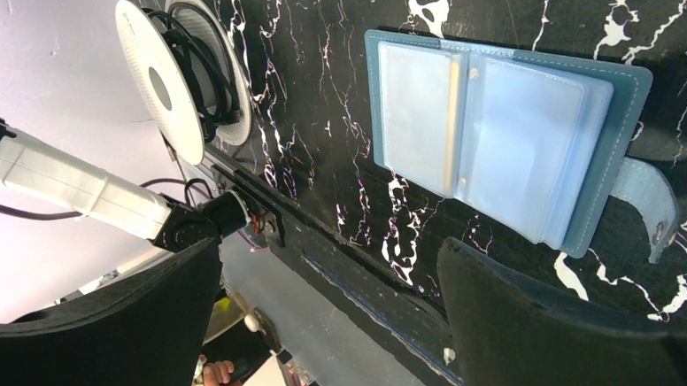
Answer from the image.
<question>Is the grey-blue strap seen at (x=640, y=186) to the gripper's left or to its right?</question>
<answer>Easy: right.</answer>
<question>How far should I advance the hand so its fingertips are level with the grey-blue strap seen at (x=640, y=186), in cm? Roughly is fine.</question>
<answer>The grey-blue strap seen at (x=640, y=186): 3 centimeters.</answer>
